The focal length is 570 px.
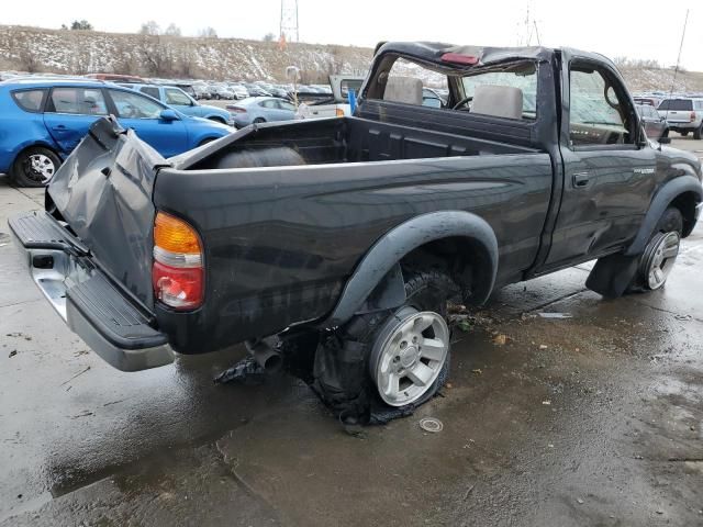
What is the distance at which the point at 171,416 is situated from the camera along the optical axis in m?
3.11

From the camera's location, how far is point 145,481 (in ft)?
8.52

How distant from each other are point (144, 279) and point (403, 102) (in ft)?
9.18

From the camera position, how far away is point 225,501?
248 centimetres

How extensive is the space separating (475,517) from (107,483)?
1.64 m

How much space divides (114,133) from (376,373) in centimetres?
189

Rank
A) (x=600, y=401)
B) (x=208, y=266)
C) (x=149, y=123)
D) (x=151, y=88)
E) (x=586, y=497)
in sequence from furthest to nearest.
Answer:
(x=151, y=88) > (x=149, y=123) > (x=600, y=401) > (x=586, y=497) > (x=208, y=266)

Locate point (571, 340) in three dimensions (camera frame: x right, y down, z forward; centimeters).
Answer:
(166, 58, 429)

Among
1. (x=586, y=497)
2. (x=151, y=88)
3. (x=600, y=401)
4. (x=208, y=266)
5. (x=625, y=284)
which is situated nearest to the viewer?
(x=208, y=266)

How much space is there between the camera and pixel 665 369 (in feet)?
12.9

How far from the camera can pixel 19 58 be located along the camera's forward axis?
2650 inches

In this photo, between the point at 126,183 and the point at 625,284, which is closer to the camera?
the point at 126,183

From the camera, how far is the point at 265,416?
313 cm

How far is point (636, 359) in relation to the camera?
13.3 feet

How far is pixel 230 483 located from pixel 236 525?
0.27m

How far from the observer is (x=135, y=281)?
2525 mm

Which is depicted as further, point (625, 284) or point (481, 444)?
point (625, 284)

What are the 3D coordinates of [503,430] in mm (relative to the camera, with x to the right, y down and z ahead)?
(830, 914, 3113)

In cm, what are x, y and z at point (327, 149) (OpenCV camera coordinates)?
(-19, -90, 454)

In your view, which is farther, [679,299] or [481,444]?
[679,299]

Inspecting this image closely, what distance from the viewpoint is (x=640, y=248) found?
469 cm

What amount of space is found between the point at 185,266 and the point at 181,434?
3.83 feet

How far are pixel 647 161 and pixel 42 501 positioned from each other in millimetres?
4385
